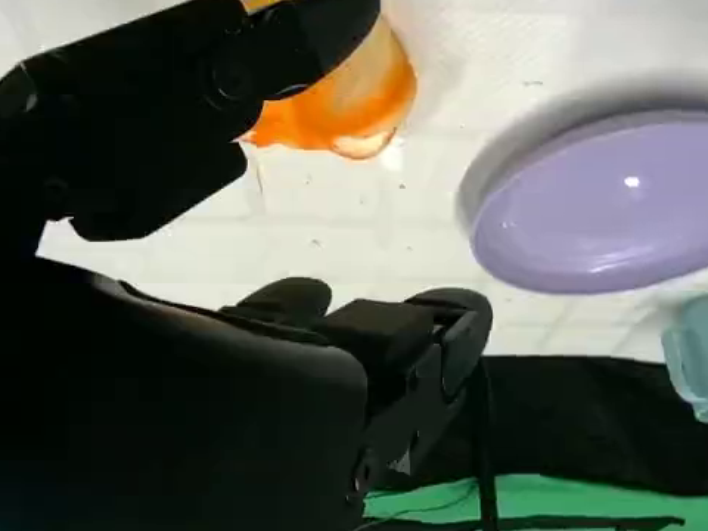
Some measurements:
Query: Find the distance between the spot at (401, 255) and the camera. Measure in inches. Format: JSON
Result: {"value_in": 17.5}
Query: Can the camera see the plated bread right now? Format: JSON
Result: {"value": false}
